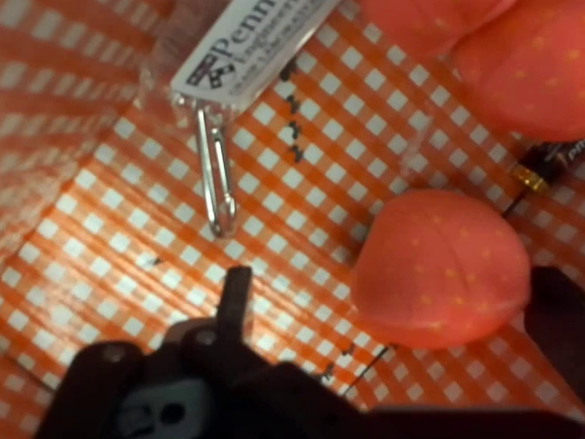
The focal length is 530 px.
- pixel of the red-orange fruit: column 440, row 271
- sensor-to-pixel column 120, row 377 distance: 10.1 cm
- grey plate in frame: False
- spatial distance pixel column 79, row 277 to pixel column 113, row 206: 2.8 cm
